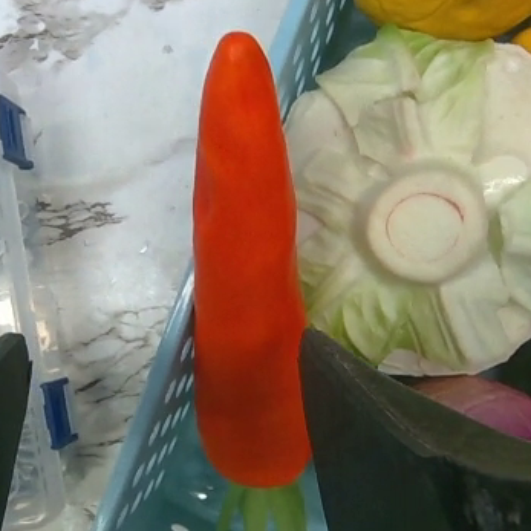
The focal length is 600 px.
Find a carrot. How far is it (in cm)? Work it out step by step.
Location: (251, 319)
Edge pixels: (194, 308), (303, 304)
Size in pixels = sqrt((303 - 194)**2 + (308 - 304)**2) = 109 px
True size ~ 3.1 cm
Distance = focal length * true size / size in pixels = 600 * 3.1 / 109 = 17.1 cm
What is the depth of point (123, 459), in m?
0.185
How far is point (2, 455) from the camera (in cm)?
12.3
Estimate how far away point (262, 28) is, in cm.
26.9
